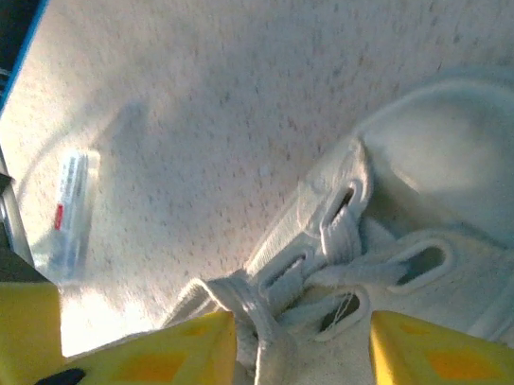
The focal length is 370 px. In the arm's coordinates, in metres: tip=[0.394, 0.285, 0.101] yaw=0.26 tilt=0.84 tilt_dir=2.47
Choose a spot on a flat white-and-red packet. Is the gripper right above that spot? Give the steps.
Flat white-and-red packet: pixel (68, 213)
Spot straight below the gripper: (356, 314)
Error right in the image ≈ -0.305 m
Error up in the image ≈ 0.062 m
Image right, in the arm's axes = (cos(yaw), sin(yaw)) = (cos(0.26), sin(0.26)) = (0.966, 0.257)
Image up, in the arm's axes = (-sin(yaw), cos(yaw)) = (-0.257, 0.966)
Move = error right × image right + error up × image up = -0.305 × (0.966, 0.257) + 0.062 × (-0.257, 0.966) = (-0.311, -0.018) m
Target = tip + move = (0.394, 0.285) + (-0.311, -0.018) = (0.083, 0.267) m
Length of the move = √((-0.311)² + (-0.018)²) = 0.312 m
Lined up (within 0.02 m)? 0.312 ≥ 0.02, so no
